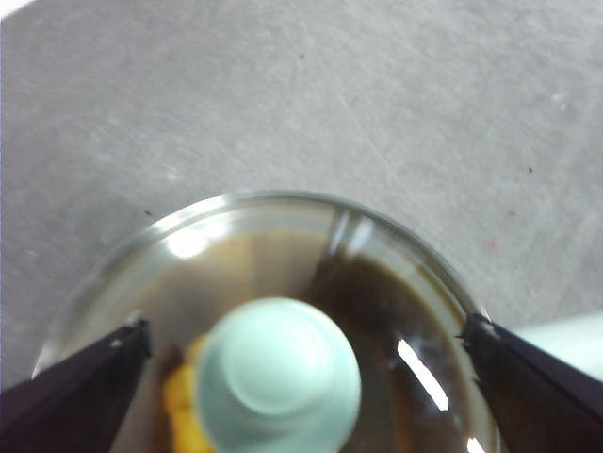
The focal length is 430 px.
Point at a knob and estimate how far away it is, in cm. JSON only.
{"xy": [280, 378], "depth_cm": 10.6}
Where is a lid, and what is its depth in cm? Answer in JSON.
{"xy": [377, 284], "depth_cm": 16.4}
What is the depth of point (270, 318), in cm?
11.2
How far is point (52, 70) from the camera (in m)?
0.41
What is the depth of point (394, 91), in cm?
41.9
